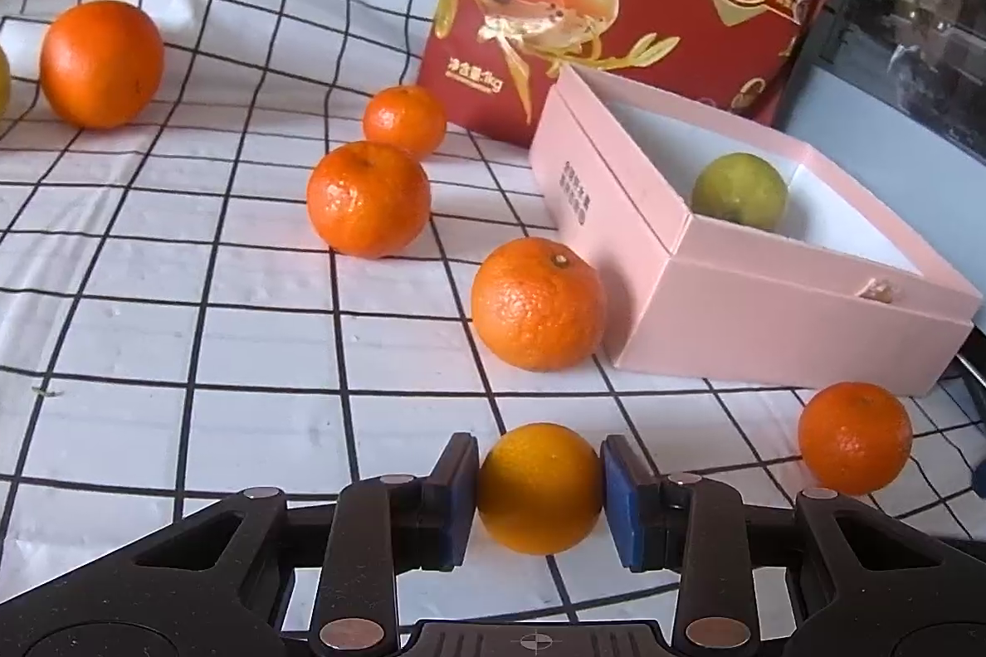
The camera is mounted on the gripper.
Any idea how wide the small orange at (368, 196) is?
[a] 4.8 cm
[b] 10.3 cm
a
